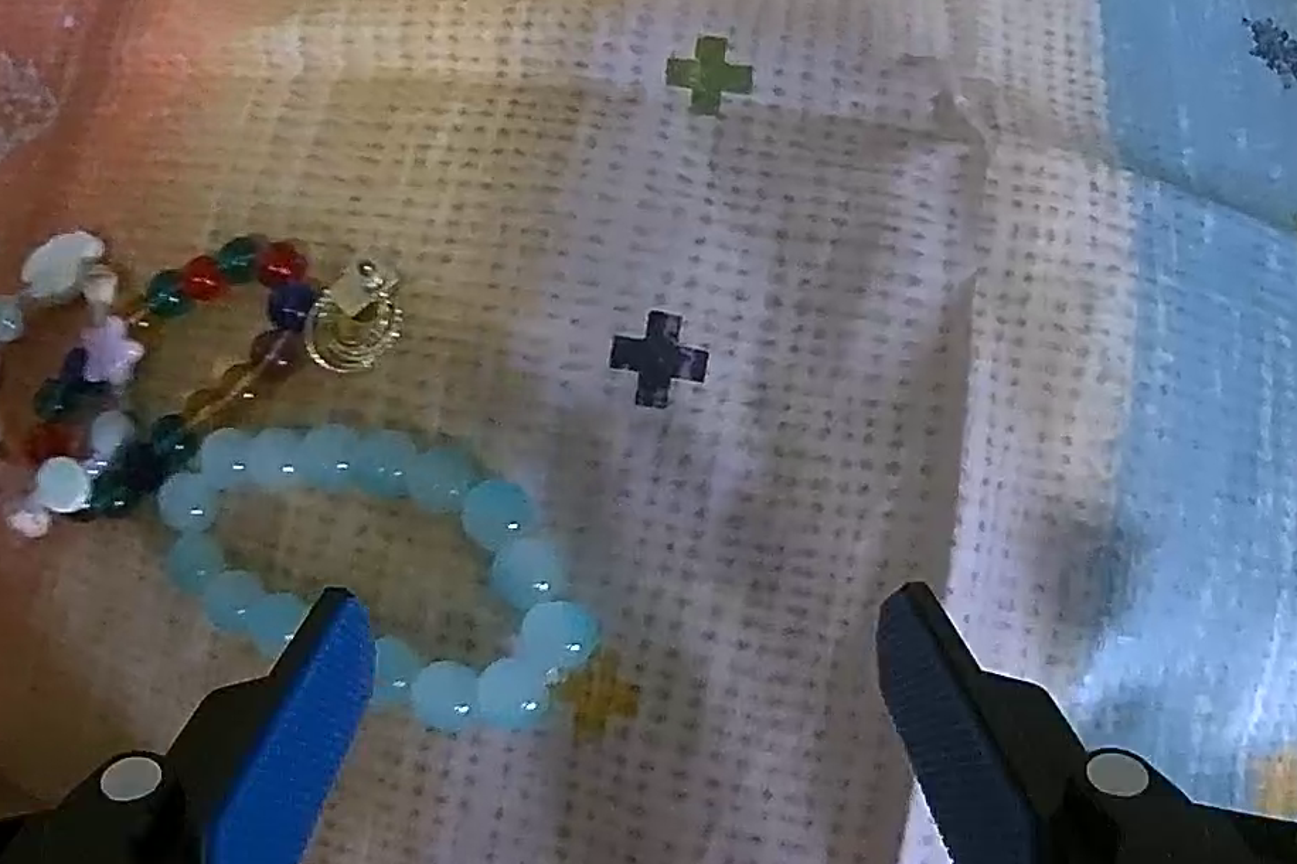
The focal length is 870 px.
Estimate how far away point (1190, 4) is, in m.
0.167
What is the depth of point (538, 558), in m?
0.140
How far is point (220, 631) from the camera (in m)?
0.142
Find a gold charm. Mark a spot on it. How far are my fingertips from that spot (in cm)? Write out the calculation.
Where the fingertips would meet: pixel (647, 630), depth ~ 12.9 cm
Gold charm: pixel (354, 323), depth ~ 15.5 cm
Forward = object depth - fingertip depth = 15.5 - 12.9 = 2.6 cm
Right of the fingertips ~ -5.4 cm
Down from the fingertips ~ -4.9 cm
Total distance = sqrt(forward**2 + right**2 + down**2) = sqrt(2.6**2 + (-5.4)**2 + (-4.9)**2) = 7.7 cm
